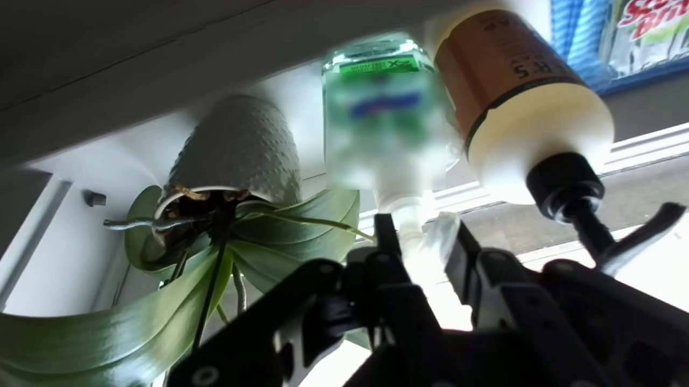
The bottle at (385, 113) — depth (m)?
0.202 meters.
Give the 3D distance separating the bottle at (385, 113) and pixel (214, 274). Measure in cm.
11.9 centimeters.
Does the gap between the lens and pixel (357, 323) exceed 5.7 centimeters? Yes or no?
Yes.
